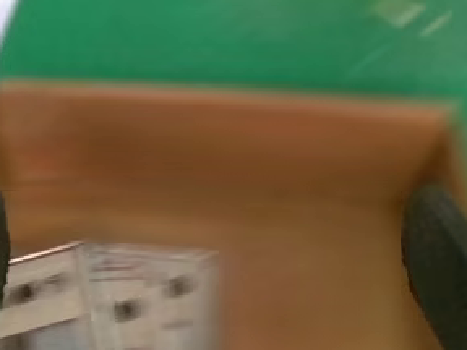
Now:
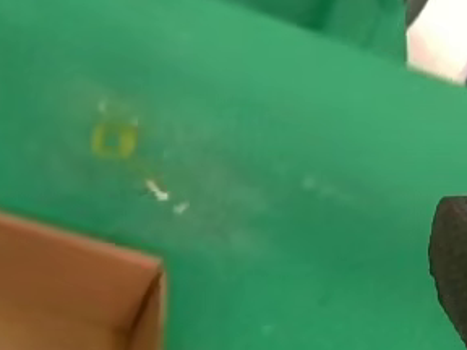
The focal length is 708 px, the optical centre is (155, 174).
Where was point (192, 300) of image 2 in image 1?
out of view
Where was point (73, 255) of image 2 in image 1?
[324, 127]
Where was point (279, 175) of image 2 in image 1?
out of view
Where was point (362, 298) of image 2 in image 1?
out of view
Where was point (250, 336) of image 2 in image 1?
out of view
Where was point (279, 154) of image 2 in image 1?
out of view
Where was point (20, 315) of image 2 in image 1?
[265, 210]
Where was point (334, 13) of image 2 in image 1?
out of view
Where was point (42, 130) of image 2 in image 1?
out of view
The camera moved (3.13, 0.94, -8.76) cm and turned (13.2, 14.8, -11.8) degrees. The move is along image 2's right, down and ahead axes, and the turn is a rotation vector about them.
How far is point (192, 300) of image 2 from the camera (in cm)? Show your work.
In image 1: out of view, so can't triangulate
Depth by eye ≈ 42.7 cm
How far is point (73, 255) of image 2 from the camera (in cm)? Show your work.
In image 1: (324, 127)
Lens distortion: small
With the camera's turn undone = (324, 127) rotated by (-13.2, -14.8, 11.8) degrees = (129, 307)
Parallax in x = 129 − 73 = 56 px
Pixels from centre = 129 − 155 = -26 px
Depth = (focal length × move right − pixels from centre × move ahead) / parallax = (708 × 3.13 − (-26) × (-8.76)) / 56 = (2216.04 − 227.76) / 56 = 1988.28 / 56 = 35.5 cm
